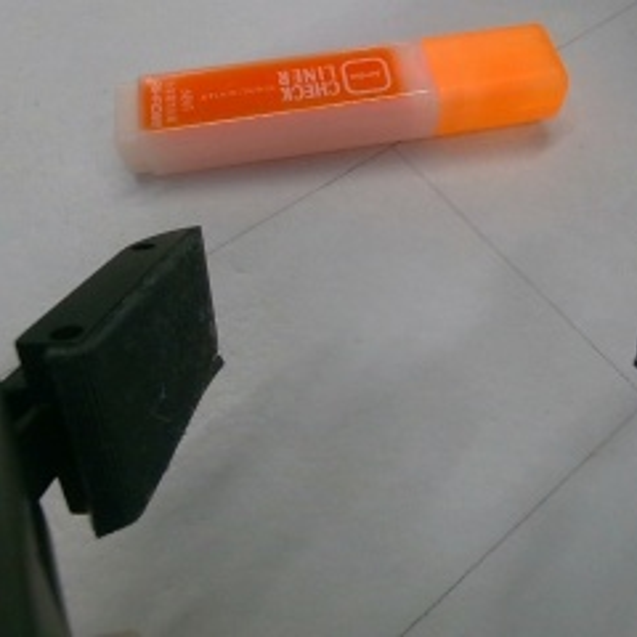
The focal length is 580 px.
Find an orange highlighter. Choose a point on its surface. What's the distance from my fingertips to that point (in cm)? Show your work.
Where the fingertips would meet: pixel (415, 293), depth ≈ 10.8 cm
Orange highlighter: pixel (447, 86), depth ≈ 14.6 cm
Forward = object depth - fingertip depth = 14.6 - 10.8 = 3.8 cm
Right of the fingertips ≈ 1.0 cm
Down from the fingertips ≈ -5.4 cm
Distance = √(forward² + right² + down²) = √(3.8² + 1.0² + (-5.4)²) = 6.7 cm
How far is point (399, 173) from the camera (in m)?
0.155
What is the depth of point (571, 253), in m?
0.147
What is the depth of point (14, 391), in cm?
7.2
